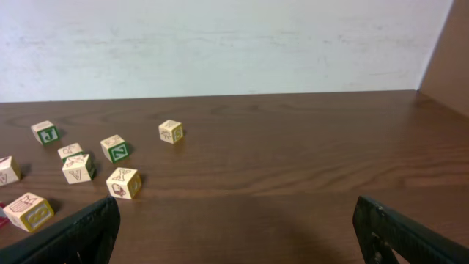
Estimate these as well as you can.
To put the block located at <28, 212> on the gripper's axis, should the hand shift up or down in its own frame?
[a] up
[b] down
b
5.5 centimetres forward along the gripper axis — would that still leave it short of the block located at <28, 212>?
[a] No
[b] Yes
b
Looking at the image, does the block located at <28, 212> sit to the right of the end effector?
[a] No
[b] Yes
a
